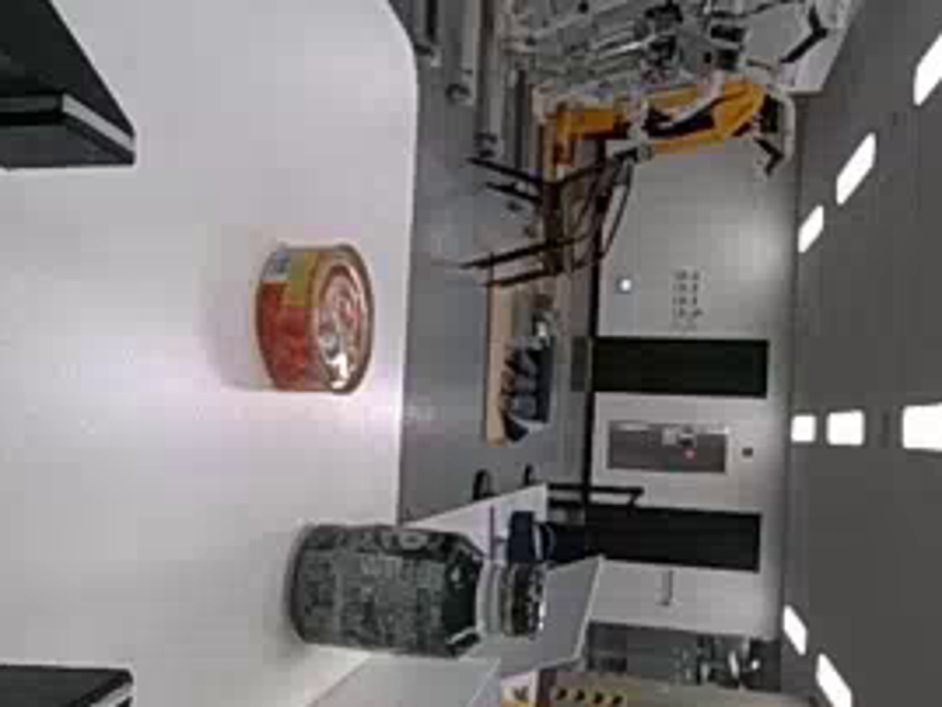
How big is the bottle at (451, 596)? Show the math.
Actual span ≈ 13.3 cm
Edge pixels: (291, 577), (541, 607)
Apparent span = √((541 - 291)² + (607 - 577)²) = 252 px
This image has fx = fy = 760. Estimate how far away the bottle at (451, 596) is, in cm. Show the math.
Depth = focal length · actual span / apparent span = 760 · 13.3 / 252 = 40.1 cm
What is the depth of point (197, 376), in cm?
31.5
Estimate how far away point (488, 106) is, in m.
4.046
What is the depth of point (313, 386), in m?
0.383
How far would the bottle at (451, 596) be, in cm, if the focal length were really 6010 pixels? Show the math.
Depth = focal length · actual span / apparent span = 6010 · 13.3 / 252 = 317.2 cm
